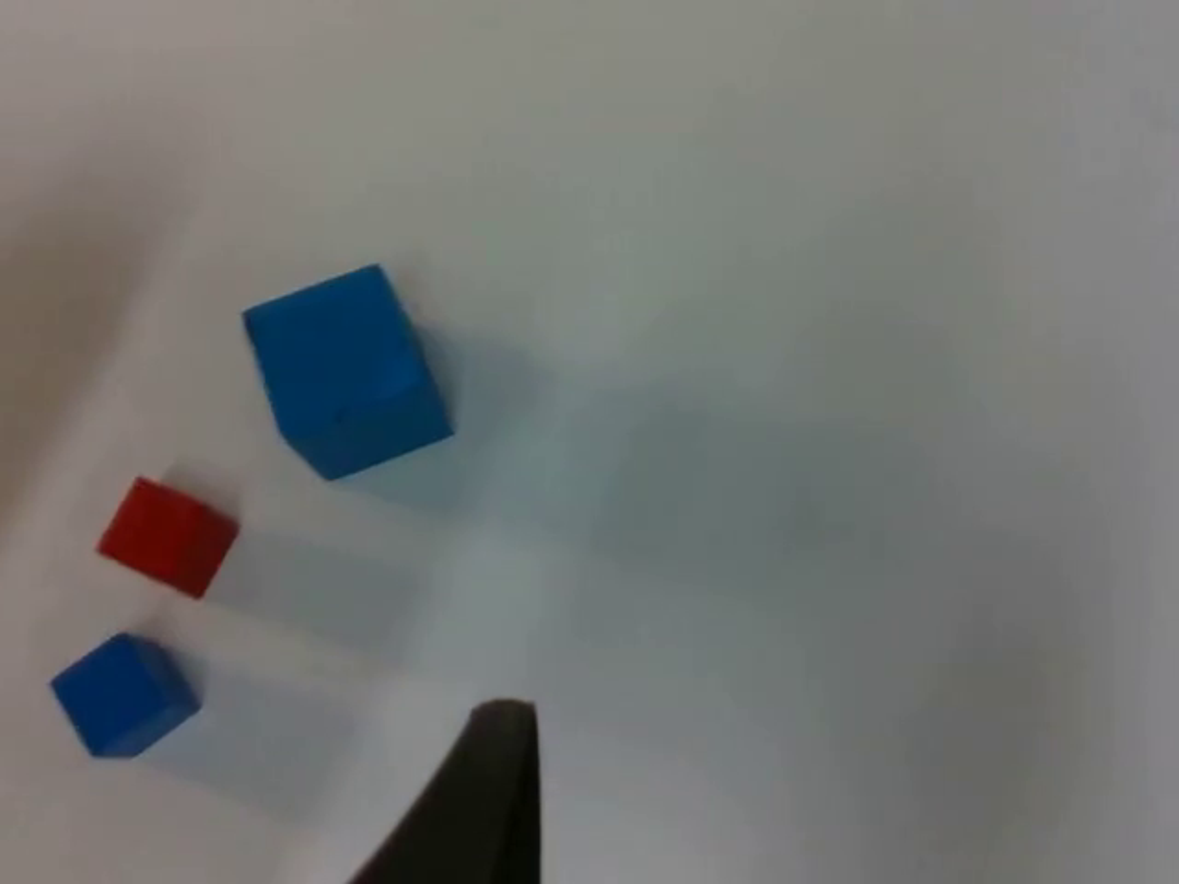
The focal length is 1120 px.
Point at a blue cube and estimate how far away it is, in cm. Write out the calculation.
Pixel: (345, 369)
Edge pixels: (313, 286), (381, 463)
Size in the image = √((381 − 313)² + (463 − 286)²) = 190 px
True size ≈ 6.7 cm
Distance from the camera = focal length × true size / size in the image = 1120 × 6.7 / 190 = 39.5 cm
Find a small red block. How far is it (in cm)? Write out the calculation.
Pixel: (168, 538)
Edge pixels: (118, 510), (222, 562)
Size in the image = √((222 − 118)² + (562 − 510)²) = 116 px
True size ≈ 3.9 cm
Distance from the camera = focal length × true size / size in the image = 1120 × 3.9 / 116 = 37.7 cm
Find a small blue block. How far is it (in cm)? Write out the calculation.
Pixel: (120, 695)
Edge pixels: (94, 648), (155, 740)
Size in the image = √((155 − 94)² + (740 − 648)²) = 110 px
True size ≈ 3.7 cm
Distance from the camera = focal length × true size / size in the image = 1120 × 3.7 / 110 = 37.7 cm
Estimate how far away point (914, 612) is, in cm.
38.1
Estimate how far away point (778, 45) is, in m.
0.458
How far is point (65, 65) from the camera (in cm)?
47.1
